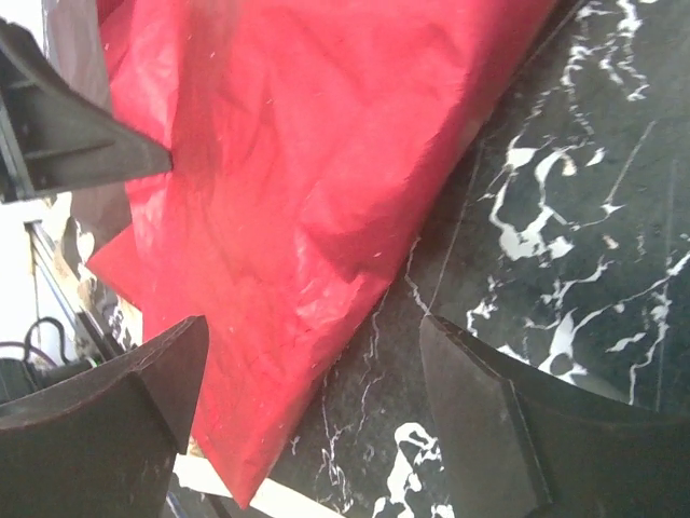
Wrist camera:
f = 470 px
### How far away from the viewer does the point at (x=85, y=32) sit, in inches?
approximately 16.4 inches

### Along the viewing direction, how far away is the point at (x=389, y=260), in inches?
approximately 6.9 inches

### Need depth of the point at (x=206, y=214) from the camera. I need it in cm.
approximately 24.8 centimetres

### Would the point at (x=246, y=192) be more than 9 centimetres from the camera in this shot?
yep

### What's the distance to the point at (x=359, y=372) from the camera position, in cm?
approximately 23.8 centimetres

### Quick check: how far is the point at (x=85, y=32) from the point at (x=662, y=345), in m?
approximately 0.490 metres

